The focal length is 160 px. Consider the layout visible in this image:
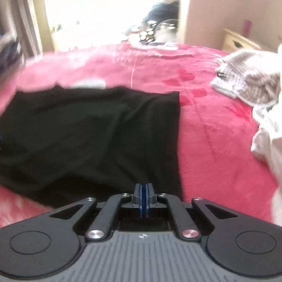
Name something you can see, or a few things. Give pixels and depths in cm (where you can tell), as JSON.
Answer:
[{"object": "pink blanket", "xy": [209, 141], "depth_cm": 25.6}, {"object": "bright window", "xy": [93, 19]}]

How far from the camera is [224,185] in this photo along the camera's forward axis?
0.665 feet

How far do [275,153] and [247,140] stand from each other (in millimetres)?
64

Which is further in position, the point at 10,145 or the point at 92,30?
the point at 92,30

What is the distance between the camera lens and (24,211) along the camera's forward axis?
16.7cm

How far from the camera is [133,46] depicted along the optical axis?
0.55 m

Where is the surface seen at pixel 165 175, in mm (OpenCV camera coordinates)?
(30, 43, 195)

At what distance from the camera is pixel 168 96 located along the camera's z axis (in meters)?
0.31

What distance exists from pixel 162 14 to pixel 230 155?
6.288ft

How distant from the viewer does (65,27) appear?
1453 mm

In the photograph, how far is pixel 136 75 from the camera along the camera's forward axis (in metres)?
0.40

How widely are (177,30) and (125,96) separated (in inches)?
63.17

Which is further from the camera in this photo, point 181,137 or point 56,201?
point 181,137

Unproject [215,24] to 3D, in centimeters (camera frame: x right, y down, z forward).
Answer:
(68.2, -109.8, 111.6)

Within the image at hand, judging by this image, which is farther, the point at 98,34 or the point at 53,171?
the point at 98,34

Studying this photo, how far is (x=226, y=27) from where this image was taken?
1.09 meters

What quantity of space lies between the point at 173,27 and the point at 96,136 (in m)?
1.81

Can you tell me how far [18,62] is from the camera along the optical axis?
46.4 cm
